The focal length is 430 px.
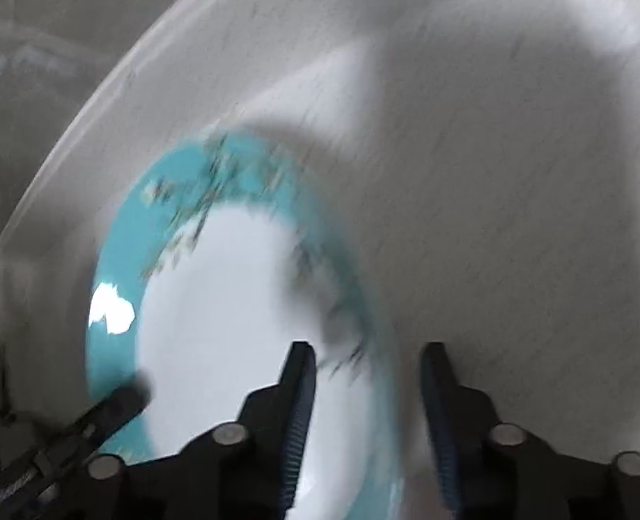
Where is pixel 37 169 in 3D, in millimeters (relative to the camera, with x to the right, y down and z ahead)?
(-199, -60, 249)

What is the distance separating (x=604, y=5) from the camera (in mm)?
96

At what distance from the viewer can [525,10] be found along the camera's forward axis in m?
0.113

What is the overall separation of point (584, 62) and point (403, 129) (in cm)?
6.6

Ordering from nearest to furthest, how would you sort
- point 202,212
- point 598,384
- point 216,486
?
1. point 216,486
2. point 598,384
3. point 202,212

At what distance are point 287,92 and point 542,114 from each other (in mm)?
106

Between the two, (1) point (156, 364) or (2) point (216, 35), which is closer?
(2) point (216, 35)

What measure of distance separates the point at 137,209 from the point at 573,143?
0.630 ft

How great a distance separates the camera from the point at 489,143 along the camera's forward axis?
122 millimetres

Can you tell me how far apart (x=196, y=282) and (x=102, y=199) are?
13.7 centimetres

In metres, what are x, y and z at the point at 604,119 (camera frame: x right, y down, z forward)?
(0.081, -0.041, 0.099)

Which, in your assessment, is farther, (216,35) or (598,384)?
(216,35)

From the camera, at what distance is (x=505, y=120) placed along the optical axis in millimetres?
118

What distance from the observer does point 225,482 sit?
0.070 m

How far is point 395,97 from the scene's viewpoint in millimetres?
143

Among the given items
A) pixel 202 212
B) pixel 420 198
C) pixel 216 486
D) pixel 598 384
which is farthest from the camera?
pixel 202 212

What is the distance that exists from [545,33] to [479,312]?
93 mm

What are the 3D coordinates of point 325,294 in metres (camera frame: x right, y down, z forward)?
(0.002, 0.012, 0.152)

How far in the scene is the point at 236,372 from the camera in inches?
6.96

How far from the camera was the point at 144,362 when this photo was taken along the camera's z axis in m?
0.216

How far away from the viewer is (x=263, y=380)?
0.168m

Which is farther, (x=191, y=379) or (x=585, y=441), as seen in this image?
(x=191, y=379)

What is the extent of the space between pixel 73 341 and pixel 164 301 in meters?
0.175
